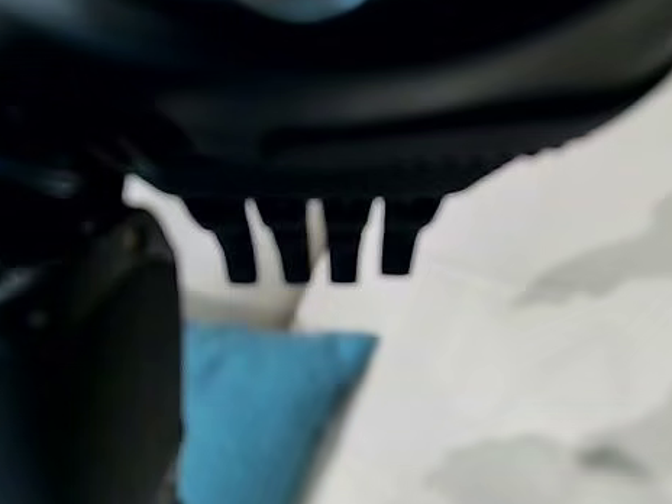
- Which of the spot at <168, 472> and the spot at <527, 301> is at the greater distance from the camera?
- the spot at <527, 301>
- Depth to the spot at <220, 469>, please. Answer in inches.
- 12.6 inches
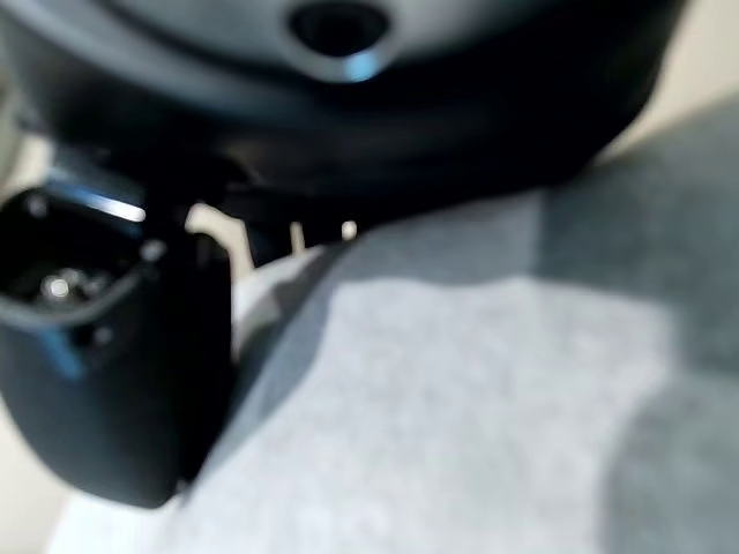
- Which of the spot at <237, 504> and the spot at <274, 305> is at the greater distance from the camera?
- the spot at <274, 305>
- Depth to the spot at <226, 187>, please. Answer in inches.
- 2.5 inches
